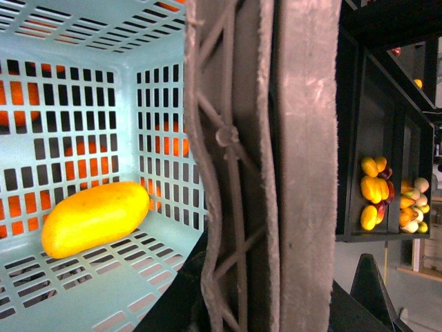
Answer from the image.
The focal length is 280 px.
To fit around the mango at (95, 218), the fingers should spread 60 millimeters.
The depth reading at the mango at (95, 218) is 277 millimeters.
